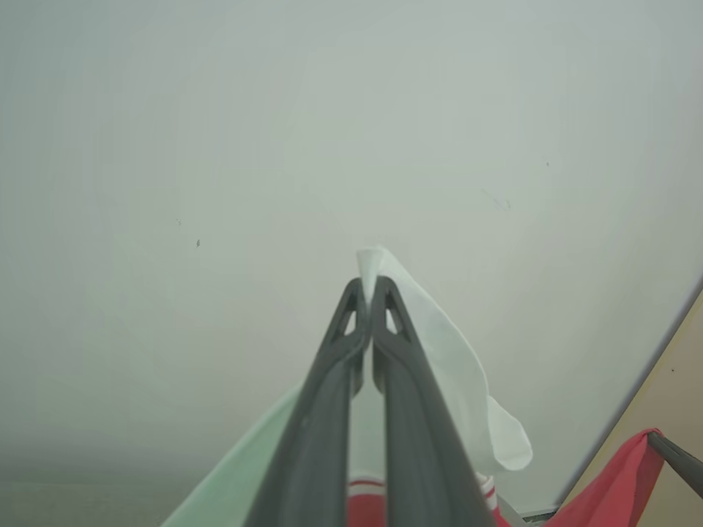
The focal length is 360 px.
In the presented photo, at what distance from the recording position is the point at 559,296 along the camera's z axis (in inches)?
29.84

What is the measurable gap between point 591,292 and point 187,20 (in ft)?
2.97

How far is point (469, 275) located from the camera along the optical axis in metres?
0.65

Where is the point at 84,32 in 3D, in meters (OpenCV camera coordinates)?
(-0.268, -0.233, 0.364)

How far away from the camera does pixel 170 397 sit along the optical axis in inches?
19.64

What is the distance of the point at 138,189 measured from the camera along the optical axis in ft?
1.38

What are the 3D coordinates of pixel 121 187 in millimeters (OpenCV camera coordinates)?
(-259, -86, 413)

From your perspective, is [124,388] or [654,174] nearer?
[124,388]

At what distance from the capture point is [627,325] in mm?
852

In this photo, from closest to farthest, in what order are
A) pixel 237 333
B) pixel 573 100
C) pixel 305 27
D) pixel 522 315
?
1. pixel 305 27
2. pixel 237 333
3. pixel 573 100
4. pixel 522 315

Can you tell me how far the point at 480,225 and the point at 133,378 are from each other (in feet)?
1.90

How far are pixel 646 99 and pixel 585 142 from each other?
179 mm

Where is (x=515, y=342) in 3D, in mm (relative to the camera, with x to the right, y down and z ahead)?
(351, 170, 742)

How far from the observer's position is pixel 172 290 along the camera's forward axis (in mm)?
463

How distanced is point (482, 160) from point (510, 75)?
13.4cm

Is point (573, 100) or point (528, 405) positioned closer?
point (573, 100)

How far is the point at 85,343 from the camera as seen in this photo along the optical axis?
43.5 cm

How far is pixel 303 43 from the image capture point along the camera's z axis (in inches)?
17.29

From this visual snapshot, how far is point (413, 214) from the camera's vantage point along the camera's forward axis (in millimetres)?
571

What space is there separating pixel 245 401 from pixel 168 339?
15.7 centimetres

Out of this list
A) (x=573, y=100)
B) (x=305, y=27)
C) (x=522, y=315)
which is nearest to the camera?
(x=305, y=27)

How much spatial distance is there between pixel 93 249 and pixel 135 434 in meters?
0.27

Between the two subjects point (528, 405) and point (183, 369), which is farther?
point (528, 405)
